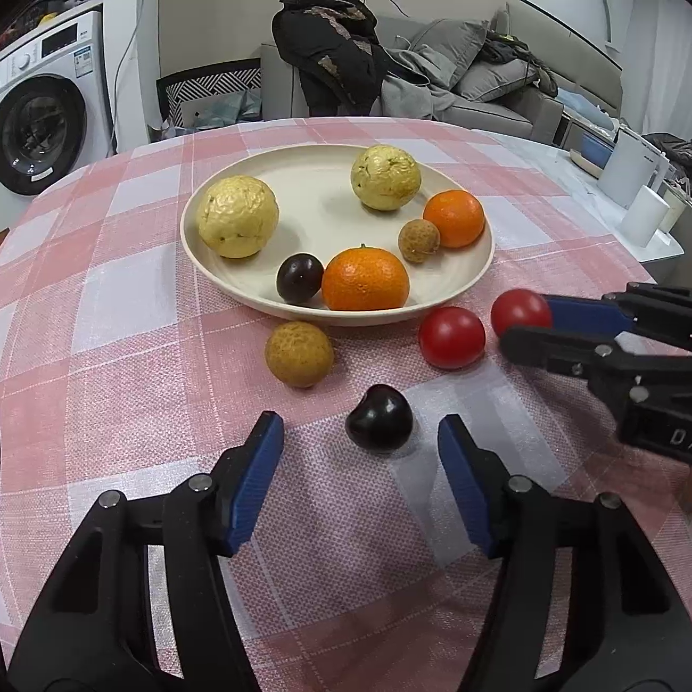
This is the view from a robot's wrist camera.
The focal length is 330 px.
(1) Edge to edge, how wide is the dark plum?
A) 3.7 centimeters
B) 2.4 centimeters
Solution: B) 2.4 centimeters
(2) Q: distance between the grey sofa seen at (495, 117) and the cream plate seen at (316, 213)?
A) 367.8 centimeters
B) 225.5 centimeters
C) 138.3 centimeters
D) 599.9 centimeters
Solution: C) 138.3 centimeters
